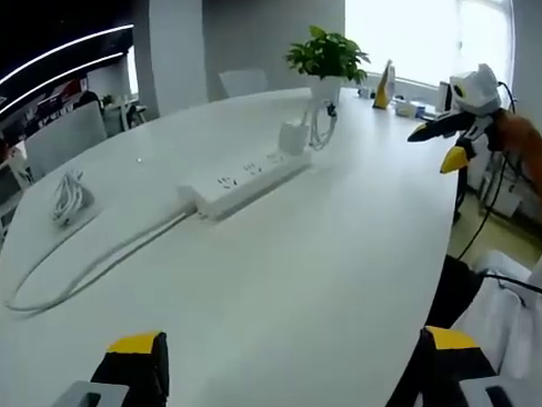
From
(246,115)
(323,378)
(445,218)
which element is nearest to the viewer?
(323,378)

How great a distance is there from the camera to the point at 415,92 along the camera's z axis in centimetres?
168.6

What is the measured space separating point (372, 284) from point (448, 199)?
0.221 meters

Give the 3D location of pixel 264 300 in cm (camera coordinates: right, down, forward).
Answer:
(-0.6, 7.7, 17.7)

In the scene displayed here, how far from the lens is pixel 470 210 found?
1.402 meters

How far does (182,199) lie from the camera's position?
0.319 m

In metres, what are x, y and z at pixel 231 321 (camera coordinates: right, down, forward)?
(-0.032, 0.089, 0.162)

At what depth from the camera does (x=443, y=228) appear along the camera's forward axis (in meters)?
0.231

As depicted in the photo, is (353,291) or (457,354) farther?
(353,291)

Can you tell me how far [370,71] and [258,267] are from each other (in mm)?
2475

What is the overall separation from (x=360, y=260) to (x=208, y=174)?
222 millimetres

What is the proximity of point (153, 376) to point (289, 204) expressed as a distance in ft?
0.815

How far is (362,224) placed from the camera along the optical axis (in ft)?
0.819

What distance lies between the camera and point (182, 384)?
0.385 feet

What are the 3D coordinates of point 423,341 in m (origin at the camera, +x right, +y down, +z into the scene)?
(0.065, 0.059, 0.072)

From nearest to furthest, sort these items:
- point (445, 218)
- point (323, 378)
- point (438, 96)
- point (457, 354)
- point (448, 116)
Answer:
1. point (457, 354)
2. point (323, 378)
3. point (445, 218)
4. point (448, 116)
5. point (438, 96)

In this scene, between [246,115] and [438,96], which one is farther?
[438,96]

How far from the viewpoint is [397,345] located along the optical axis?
12.9 cm

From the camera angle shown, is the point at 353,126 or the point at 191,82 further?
the point at 191,82

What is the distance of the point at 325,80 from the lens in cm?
88.4

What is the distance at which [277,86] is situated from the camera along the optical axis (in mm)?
2744

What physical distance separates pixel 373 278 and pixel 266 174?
0.643ft

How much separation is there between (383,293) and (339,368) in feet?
0.255
